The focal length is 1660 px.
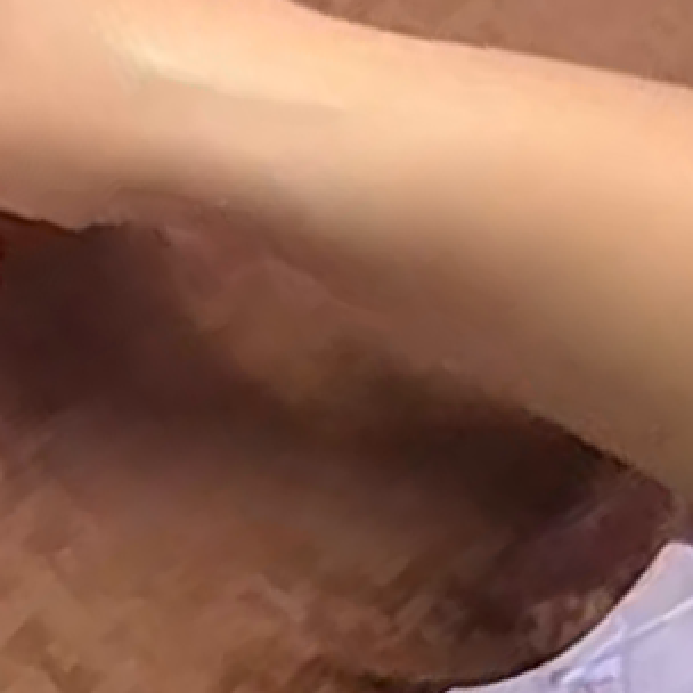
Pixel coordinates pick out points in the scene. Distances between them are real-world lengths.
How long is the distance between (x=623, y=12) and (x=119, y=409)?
0.489 ft

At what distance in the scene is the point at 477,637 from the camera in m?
0.362

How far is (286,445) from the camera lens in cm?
35.6

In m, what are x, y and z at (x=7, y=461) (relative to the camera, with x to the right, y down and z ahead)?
(-0.072, 0.024, 0.349)

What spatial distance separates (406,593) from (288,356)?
0.186 ft

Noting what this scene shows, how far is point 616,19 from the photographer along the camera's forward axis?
38.8 centimetres

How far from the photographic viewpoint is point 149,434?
357 mm

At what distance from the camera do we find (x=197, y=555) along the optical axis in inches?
13.59

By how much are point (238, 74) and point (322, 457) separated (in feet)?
0.364

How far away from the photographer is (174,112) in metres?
0.267

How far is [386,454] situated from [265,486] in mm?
27

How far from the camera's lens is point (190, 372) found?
1.190 feet

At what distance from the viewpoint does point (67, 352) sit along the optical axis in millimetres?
364

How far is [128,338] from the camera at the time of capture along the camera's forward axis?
1.200ft

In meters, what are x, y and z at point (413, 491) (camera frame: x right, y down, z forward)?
(0.014, 0.030, 0.352)

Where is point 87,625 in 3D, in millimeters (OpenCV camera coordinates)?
(-52, 56, 336)
